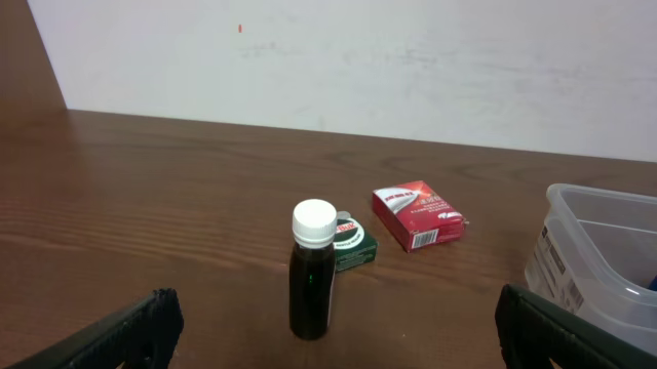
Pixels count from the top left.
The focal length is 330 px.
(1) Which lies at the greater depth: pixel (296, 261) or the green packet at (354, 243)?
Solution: the green packet at (354, 243)
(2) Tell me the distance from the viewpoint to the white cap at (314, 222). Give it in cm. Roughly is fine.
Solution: 21 cm
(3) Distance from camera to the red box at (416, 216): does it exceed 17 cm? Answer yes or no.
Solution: yes
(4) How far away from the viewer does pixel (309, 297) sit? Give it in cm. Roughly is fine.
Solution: 23 cm
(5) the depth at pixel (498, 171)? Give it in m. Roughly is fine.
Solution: 0.53 m
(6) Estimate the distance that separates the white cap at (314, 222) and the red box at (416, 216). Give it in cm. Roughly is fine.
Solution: 18 cm
